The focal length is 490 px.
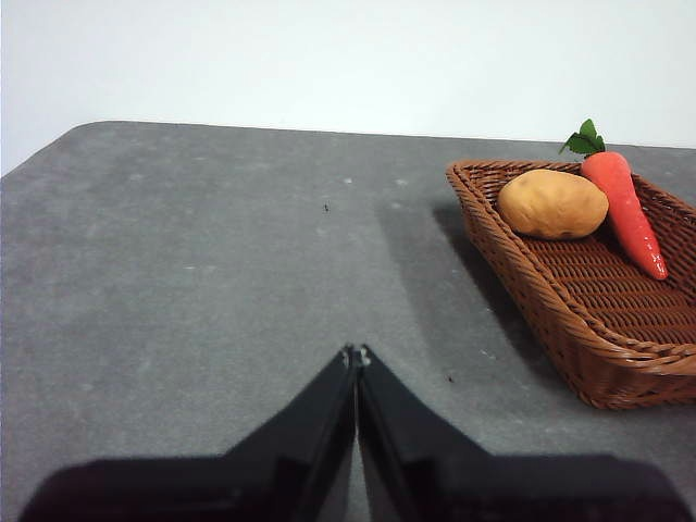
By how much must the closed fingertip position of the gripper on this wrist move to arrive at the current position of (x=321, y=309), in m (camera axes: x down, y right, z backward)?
(0.008, -0.025, -0.226)

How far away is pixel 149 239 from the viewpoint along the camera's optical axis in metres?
0.425

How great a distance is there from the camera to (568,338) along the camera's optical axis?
10.98 inches

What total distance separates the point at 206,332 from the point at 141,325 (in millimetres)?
42

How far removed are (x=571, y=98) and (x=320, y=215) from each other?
1.654 ft

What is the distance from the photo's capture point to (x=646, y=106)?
0.788m

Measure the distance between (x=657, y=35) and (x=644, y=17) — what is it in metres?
0.037

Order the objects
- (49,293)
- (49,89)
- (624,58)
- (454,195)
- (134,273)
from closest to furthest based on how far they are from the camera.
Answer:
(49,293)
(134,273)
(454,195)
(49,89)
(624,58)

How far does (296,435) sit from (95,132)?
2.309 ft

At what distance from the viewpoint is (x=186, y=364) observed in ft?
0.982

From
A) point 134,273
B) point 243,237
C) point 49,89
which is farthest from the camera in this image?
point 49,89

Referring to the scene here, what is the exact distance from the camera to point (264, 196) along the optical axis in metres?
0.523

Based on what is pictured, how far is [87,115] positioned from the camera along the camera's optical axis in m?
0.699

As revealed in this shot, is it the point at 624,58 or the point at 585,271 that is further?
the point at 624,58

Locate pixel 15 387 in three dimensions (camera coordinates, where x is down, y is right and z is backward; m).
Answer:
(0.070, -0.189, -0.274)

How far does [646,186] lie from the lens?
18.06 inches

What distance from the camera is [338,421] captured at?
3.91 inches

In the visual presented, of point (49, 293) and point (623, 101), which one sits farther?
point (623, 101)

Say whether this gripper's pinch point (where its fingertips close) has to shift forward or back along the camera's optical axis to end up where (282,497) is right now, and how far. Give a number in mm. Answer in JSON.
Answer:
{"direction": "back", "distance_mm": 76}

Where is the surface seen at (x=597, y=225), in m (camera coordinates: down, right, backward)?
(-0.032, 0.212, -0.437)

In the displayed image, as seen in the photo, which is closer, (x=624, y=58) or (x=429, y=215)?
(x=429, y=215)

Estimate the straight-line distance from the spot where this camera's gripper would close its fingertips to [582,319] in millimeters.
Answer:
171

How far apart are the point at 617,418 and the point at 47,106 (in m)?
0.766

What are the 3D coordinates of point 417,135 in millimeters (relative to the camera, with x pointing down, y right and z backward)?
(-196, 94, -766)

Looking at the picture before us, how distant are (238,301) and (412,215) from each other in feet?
0.729

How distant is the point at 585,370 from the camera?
0.895ft

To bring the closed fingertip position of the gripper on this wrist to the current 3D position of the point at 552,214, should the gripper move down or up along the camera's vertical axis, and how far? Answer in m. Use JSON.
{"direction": "up", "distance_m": 0.068}
